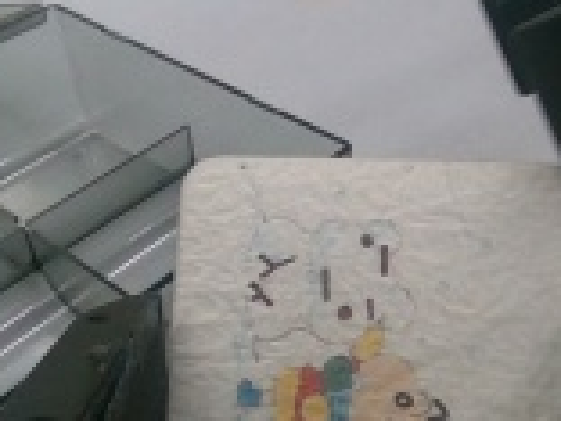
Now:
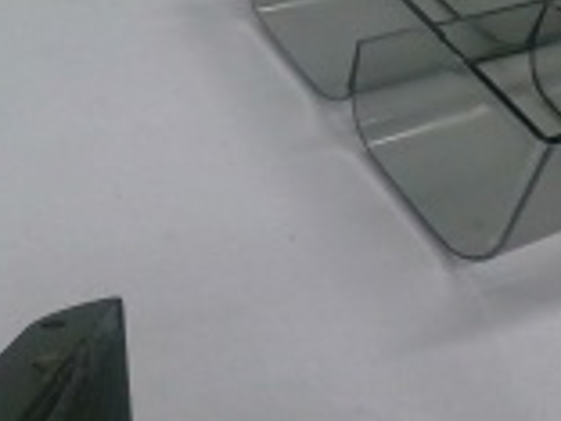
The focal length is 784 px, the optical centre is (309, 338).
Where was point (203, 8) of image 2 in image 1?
out of view
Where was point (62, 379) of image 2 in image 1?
on the gripper
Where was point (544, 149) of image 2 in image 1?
out of view
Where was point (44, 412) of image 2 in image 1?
on the gripper
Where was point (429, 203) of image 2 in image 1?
out of view
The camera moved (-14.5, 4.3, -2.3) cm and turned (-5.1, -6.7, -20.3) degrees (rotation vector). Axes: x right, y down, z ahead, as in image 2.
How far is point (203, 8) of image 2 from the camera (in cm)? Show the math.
In image 1: out of view, so can't triangulate
Estimated depth: about 23.0 cm
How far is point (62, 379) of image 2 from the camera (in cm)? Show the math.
In image 1: it moves with the camera, so can't triangulate
Estimated depth: about 7.7 cm
